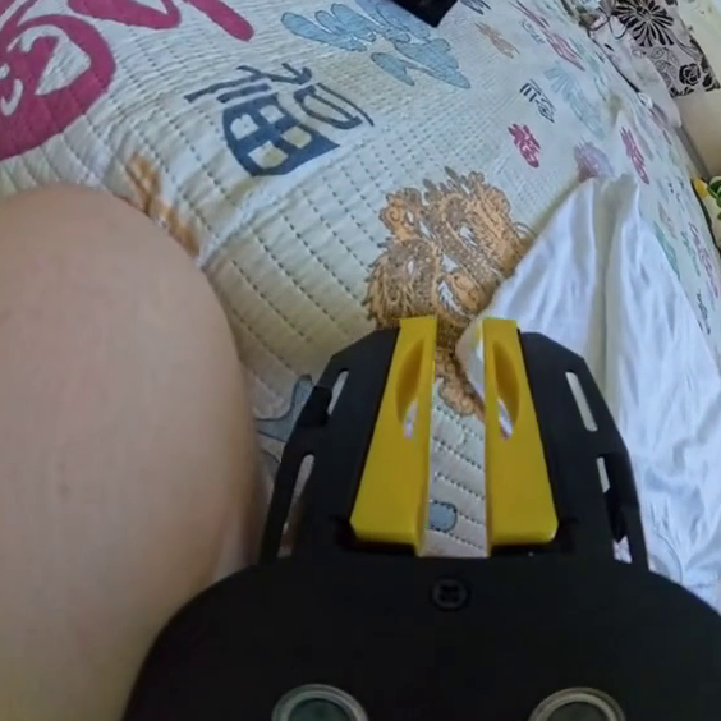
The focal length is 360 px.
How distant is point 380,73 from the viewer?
0.744ft

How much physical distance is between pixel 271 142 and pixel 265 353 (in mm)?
114

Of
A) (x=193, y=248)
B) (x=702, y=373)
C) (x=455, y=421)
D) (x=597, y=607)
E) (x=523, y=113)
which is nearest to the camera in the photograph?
(x=597, y=607)

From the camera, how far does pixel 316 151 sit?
18.8 cm

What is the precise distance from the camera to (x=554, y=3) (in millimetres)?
674

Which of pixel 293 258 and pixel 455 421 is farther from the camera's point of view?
pixel 455 421

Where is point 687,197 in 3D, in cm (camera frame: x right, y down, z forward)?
(104.1, -51.9, 75.1)

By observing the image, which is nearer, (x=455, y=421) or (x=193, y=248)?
(x=193, y=248)

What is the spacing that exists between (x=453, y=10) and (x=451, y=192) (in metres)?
0.336

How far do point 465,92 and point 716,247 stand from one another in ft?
4.806

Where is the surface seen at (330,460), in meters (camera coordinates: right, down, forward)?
(-0.007, 0.022, 0.081)

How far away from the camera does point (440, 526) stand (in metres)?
0.220

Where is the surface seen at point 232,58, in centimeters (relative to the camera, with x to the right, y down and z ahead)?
(-9.6, -18.2, 17.4)

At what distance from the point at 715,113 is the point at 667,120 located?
62.9cm

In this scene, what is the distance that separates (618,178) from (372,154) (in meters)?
0.448

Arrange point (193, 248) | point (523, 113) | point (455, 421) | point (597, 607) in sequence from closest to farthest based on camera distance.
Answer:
point (597, 607)
point (193, 248)
point (455, 421)
point (523, 113)

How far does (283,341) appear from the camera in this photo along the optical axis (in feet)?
0.573

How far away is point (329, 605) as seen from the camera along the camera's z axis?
0.171 ft

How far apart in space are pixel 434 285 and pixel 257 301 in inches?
4.20

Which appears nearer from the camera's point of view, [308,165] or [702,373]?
[308,165]

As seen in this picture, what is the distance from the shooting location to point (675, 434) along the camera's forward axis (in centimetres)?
32.6

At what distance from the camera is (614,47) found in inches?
32.90

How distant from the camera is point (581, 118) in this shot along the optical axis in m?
0.402
